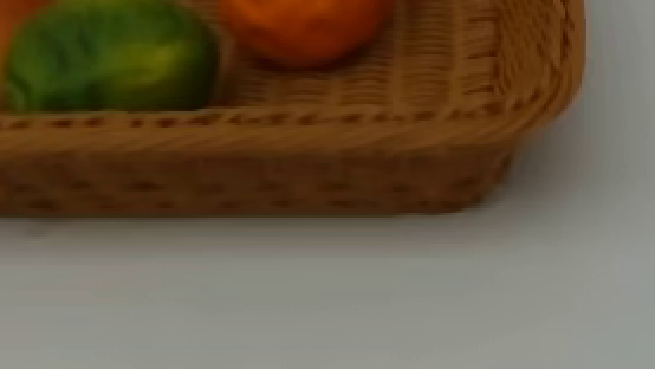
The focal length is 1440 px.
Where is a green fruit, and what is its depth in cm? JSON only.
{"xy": [112, 48], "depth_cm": 52.6}
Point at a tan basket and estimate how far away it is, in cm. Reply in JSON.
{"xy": [417, 126], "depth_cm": 48.7}
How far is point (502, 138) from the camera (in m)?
0.485
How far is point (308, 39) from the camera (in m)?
0.571
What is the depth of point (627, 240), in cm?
53.3
